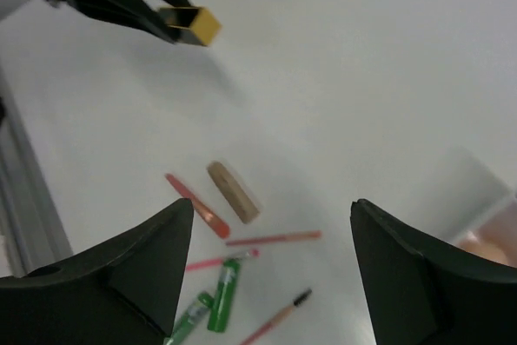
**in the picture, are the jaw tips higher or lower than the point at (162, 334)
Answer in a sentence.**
The jaw tips are higher in the picture.

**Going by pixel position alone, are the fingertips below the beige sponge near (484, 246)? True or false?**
False.

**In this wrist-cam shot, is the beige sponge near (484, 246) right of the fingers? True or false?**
True

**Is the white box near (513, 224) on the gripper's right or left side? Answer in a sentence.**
The white box near (513, 224) lies to the gripper's right.

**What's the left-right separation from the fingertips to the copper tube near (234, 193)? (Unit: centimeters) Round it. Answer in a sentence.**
The horizontal offset in the image from the tool tip to the copper tube near (234, 193) is 4 centimeters left.

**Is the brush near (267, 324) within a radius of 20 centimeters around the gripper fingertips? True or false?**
False

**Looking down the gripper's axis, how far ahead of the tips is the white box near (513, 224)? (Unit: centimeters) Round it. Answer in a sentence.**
To be level with the white box near (513, 224), the gripper must still advance 5 centimeters.

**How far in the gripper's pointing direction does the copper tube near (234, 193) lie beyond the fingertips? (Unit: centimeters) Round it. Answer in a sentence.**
To be level with the copper tube near (234, 193), the gripper must still advance 14 centimeters.

